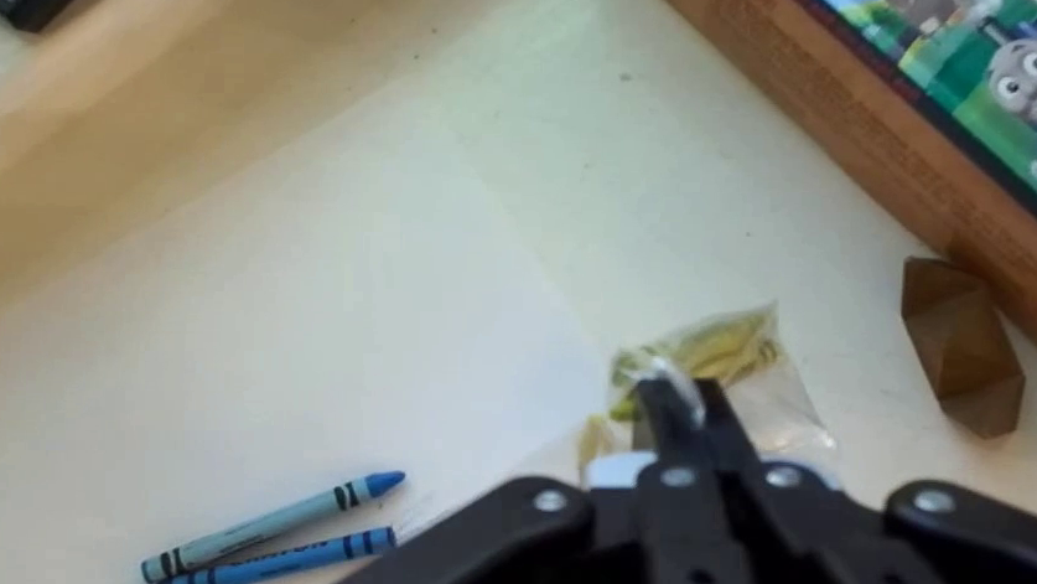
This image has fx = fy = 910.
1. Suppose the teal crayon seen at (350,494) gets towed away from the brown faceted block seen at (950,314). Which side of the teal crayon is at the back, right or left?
right
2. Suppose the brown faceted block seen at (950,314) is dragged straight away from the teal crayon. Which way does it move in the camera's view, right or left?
right
